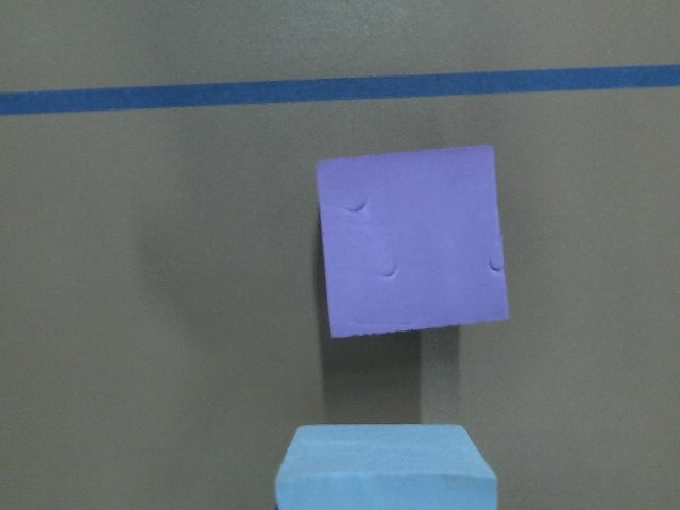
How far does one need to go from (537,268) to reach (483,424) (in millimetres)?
83

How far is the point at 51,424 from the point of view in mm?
238

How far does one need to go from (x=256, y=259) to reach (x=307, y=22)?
0.117 m

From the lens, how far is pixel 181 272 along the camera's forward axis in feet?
0.779

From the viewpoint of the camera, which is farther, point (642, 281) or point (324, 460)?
point (642, 281)

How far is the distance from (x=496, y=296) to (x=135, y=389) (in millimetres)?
175

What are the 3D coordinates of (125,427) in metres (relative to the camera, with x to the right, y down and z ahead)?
(-0.105, 0.085, 0.239)

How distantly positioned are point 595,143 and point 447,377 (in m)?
0.137

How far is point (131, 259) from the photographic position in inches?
9.31

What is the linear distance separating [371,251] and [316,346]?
8.3 cm

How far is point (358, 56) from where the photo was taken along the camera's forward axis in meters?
0.236

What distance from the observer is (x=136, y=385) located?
0.239 meters

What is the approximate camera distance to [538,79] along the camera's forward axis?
0.786 feet

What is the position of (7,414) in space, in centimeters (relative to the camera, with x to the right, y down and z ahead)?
(-16.2, 7.9, 23.8)

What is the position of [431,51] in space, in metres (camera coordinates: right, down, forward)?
(0.044, -0.098, 0.237)

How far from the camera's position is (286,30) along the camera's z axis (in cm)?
23.5

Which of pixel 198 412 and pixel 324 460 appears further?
pixel 198 412

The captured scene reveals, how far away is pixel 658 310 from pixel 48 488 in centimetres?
31.6

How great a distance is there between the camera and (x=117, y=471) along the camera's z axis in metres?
0.240

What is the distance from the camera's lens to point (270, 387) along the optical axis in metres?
0.241

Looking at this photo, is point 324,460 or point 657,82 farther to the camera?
point 657,82
